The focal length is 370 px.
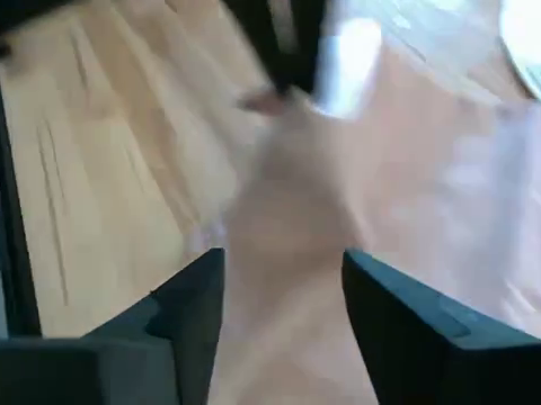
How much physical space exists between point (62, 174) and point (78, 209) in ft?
0.132

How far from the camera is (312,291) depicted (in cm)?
19.4

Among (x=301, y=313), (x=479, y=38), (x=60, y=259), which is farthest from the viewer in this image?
(x=479, y=38)

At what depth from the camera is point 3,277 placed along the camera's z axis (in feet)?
0.751

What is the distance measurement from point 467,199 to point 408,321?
0.527ft

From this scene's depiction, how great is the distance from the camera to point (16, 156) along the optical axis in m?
0.288

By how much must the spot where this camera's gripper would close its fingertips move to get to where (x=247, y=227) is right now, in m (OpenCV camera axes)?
(-0.020, -0.004, 0.111)

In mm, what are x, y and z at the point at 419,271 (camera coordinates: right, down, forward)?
(77, 36, 191)

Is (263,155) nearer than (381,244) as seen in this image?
No

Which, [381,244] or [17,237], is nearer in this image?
[381,244]

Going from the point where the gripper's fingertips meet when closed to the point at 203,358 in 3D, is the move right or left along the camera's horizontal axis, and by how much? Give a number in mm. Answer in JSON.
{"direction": "left", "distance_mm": 20}

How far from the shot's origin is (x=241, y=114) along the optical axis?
27.2 centimetres

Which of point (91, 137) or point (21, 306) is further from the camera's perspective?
point (91, 137)

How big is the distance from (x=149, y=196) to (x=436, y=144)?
18.9 cm

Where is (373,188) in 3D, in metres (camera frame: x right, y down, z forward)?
(0.061, -0.008, 0.221)

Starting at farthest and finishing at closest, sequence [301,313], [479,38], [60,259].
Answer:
[479,38] > [60,259] > [301,313]

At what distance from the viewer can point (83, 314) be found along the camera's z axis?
0.682ft

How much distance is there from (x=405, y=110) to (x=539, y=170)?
0.275ft

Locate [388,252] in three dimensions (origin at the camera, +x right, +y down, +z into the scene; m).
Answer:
(0.063, 0.027, 0.199)

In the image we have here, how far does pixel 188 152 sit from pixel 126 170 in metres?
0.048

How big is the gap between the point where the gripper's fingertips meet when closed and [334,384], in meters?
0.093

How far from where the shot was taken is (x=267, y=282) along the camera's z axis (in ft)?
0.659

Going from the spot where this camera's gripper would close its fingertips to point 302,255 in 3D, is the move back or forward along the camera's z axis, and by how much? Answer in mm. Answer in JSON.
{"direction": "forward", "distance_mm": 96}

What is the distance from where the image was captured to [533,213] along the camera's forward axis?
0.649 feet

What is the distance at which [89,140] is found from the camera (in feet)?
0.934

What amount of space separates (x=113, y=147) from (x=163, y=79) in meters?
0.078

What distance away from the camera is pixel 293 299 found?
19.4 centimetres
